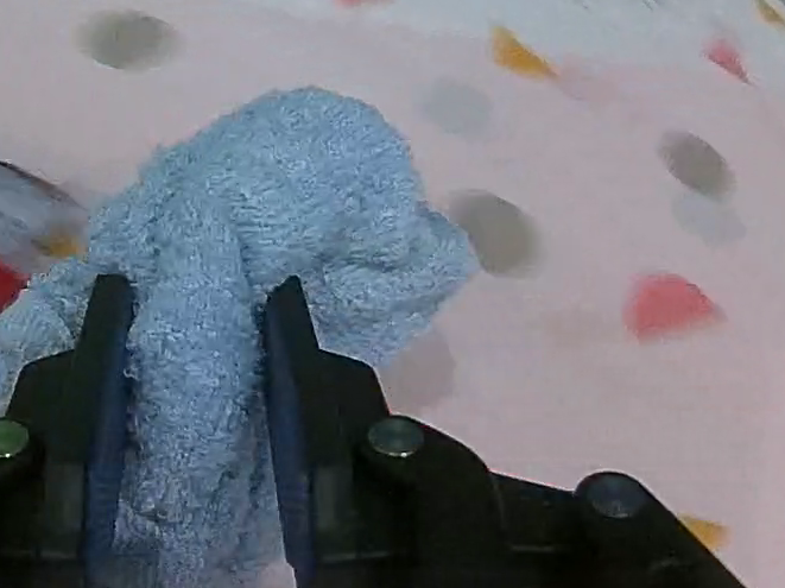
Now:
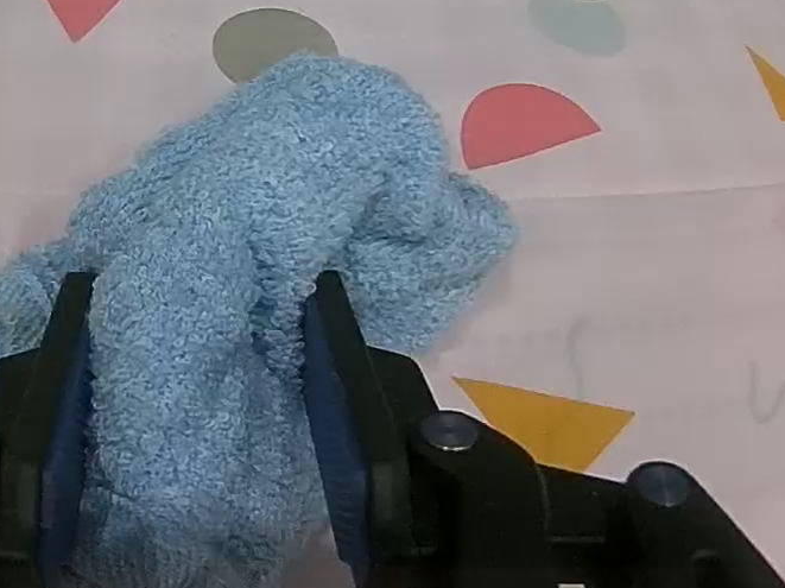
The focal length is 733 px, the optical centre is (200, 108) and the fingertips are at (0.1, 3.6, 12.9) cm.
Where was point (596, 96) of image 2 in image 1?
[711, 282]
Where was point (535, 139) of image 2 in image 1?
[668, 317]
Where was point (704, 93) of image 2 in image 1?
out of view
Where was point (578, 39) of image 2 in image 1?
[702, 231]
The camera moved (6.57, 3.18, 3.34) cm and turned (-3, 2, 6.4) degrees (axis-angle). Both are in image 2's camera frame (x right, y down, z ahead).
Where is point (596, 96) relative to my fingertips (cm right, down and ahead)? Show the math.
Same point in image 1: (711, 282)
Lens distortion: too large to triangulate
Depth by eye ≈ 17.1 cm
Right of the camera ≈ 10.3 cm
Down from the camera ≈ -0.3 cm
From the fingertips = (right, down, depth) − fingertips = (10.3, -0.3, 17.1) − (0.1, 3.6, 12.9) = (10.2, -3.9, 4.2) cm
If I closed now, would that point be between the fingertips? no
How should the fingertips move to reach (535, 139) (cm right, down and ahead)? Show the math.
Same point in image 1: (668, 317)
Lens distortion: too large to triangulate
Depth by eye ≈ 16.3 cm
Right of the camera ≈ 8.0 cm
Down from the camera ≈ 0.8 cm
From the fingertips = (right, down, depth) − fingertips = (8.0, 0.8, 16.3) − (0.1, 3.6, 12.9) = (7.9, -2.8, 3.4) cm
If I closed now, would that point be between the fingertips? no
